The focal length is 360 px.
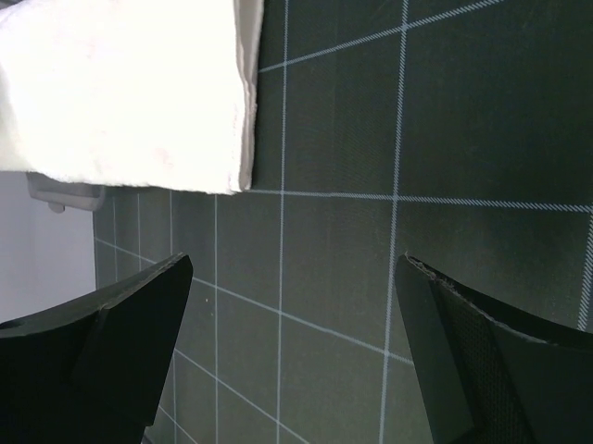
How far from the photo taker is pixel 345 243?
0.271 m

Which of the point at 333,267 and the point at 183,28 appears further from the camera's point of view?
the point at 183,28

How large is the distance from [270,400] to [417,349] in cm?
26.4

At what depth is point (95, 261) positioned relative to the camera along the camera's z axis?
0.700 m

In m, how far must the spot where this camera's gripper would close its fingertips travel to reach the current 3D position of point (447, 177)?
0.120

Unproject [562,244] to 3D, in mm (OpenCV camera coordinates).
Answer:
(130, 11, 176)

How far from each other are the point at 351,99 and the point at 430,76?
5.8 cm

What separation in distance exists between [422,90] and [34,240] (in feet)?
2.450

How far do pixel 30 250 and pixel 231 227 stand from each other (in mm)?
535

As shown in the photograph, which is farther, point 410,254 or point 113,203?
point 113,203

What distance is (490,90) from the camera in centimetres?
19.4

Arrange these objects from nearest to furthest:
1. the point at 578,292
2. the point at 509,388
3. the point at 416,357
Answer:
the point at 509,388 → the point at 416,357 → the point at 578,292

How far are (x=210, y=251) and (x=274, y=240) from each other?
0.358 ft

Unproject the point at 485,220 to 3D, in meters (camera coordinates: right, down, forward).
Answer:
(0.104, -0.001, 0.200)

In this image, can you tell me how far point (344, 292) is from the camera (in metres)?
0.274

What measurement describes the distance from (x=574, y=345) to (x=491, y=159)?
149 mm

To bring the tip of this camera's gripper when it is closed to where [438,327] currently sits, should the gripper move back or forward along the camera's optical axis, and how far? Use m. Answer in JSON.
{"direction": "back", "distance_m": 0.042}

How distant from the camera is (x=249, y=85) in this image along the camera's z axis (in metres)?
0.316

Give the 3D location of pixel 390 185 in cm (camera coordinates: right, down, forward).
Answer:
(6.1, -2.4, 24.1)

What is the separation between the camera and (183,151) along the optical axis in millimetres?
354

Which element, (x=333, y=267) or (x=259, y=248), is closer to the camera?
(x=333, y=267)

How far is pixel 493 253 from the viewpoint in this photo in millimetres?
198

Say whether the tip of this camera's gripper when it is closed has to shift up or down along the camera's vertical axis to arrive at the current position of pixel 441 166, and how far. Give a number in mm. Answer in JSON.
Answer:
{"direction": "up", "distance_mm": 51}

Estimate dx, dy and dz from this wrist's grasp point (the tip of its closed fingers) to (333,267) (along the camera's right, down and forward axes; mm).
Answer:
(30, 18, 131)

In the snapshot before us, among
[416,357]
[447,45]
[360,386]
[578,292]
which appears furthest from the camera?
[360,386]

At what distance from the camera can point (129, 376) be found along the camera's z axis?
97 millimetres

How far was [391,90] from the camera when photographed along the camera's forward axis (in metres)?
0.236
